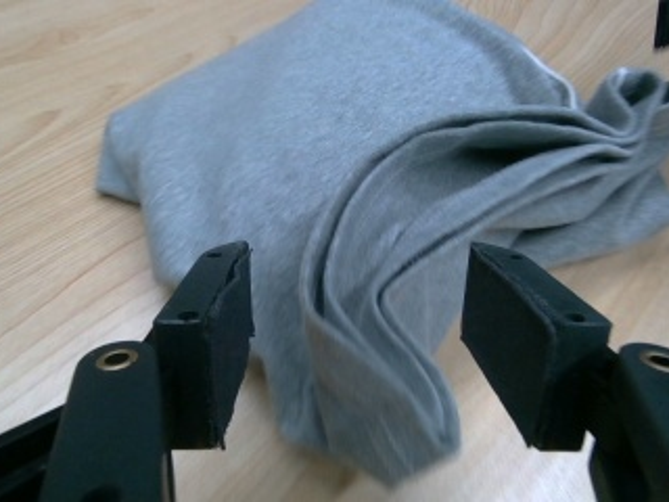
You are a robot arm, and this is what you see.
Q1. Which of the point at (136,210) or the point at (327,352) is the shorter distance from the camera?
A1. point at (327,352)

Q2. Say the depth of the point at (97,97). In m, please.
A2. 0.237

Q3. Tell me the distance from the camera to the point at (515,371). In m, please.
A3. 0.082

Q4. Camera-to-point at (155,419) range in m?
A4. 0.056

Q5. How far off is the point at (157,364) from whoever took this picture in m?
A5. 0.067

